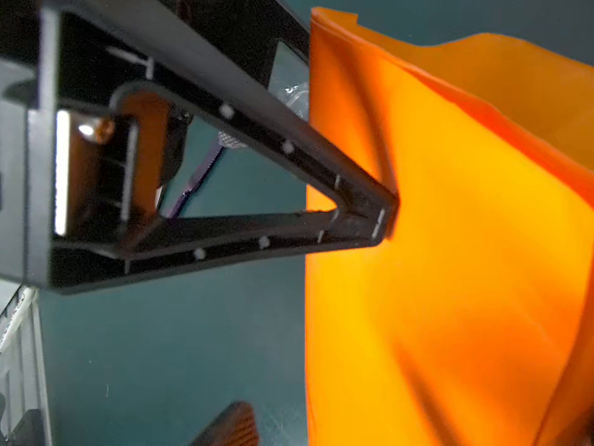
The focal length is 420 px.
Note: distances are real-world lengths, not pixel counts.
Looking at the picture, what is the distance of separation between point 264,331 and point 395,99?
0.292m

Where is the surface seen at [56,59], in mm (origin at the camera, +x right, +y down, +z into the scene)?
(-51, -35, 108)

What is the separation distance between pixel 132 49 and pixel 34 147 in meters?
0.031

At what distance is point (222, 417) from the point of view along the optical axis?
0.329ft

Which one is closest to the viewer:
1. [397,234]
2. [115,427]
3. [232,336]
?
[397,234]

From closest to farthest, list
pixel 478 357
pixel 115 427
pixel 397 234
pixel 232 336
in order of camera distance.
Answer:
pixel 478 357 < pixel 397 234 < pixel 232 336 < pixel 115 427

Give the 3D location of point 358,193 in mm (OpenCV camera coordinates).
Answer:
(19, -8, 120)

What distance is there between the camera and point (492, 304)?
0.317 ft

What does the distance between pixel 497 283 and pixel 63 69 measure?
112 millimetres

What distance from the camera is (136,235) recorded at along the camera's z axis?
4.95 inches

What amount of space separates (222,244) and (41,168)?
0.143 feet

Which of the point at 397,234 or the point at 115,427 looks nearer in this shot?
the point at 397,234

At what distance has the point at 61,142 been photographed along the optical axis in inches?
4.53

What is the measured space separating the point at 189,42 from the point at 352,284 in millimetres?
89

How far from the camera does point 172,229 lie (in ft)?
0.423

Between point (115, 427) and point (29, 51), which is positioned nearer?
point (29, 51)

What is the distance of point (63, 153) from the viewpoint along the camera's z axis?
0.116 meters

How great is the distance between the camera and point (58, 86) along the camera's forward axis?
0.364 ft

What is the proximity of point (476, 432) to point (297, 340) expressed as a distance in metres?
0.244

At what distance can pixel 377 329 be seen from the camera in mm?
144

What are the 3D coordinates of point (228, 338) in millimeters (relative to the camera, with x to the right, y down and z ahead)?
(-54, 93, 403)

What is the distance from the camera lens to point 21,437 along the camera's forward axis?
586 millimetres

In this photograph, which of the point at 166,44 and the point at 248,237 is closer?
the point at 166,44
